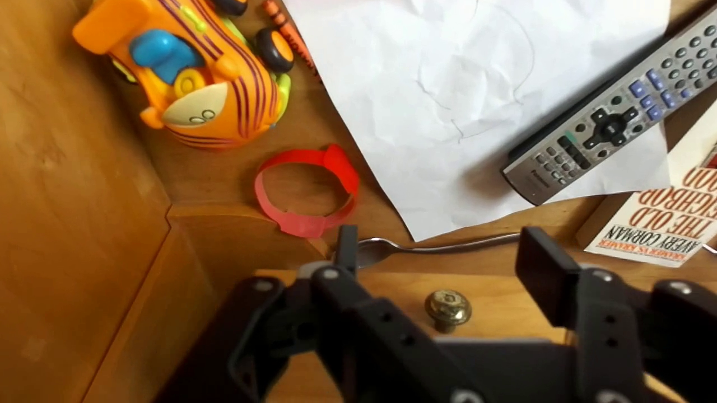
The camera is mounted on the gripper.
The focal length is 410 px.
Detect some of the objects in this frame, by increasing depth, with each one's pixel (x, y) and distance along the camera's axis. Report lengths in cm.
1. orange toy car: [202, 81], 23.7 cm
2. orange crayon: [285, 28], 25.8 cm
3. silver remote control: [624, 107], 28.2 cm
4. white paper sheet: [434, 95], 28.9 cm
5. red wristband: [334, 159], 32.2 cm
6. metal spoon: [371, 251], 40.7 cm

